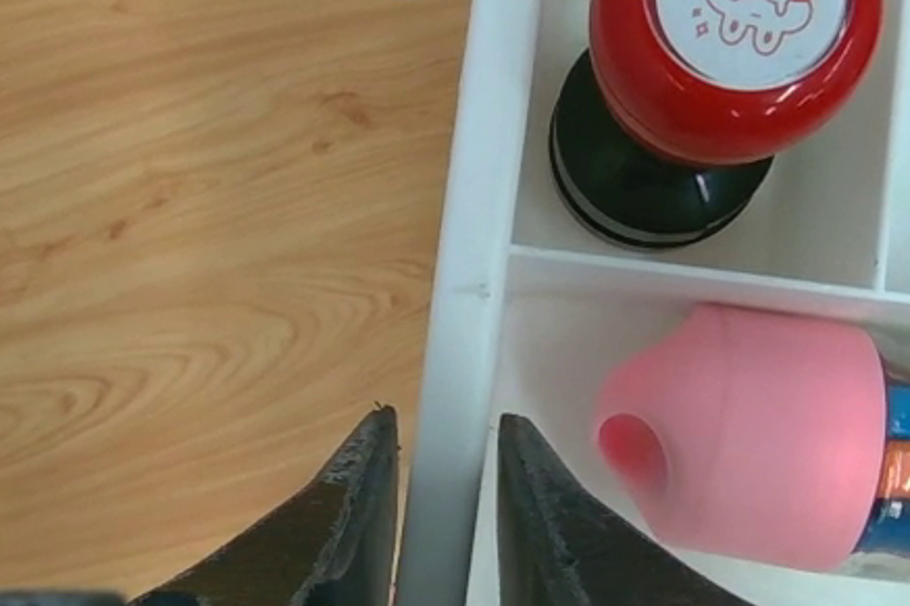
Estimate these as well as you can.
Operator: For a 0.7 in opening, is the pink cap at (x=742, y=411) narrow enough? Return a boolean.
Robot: False
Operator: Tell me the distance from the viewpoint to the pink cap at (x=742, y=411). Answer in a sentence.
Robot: The distance from the camera to the pink cap at (x=742, y=411) is 13.5 cm.
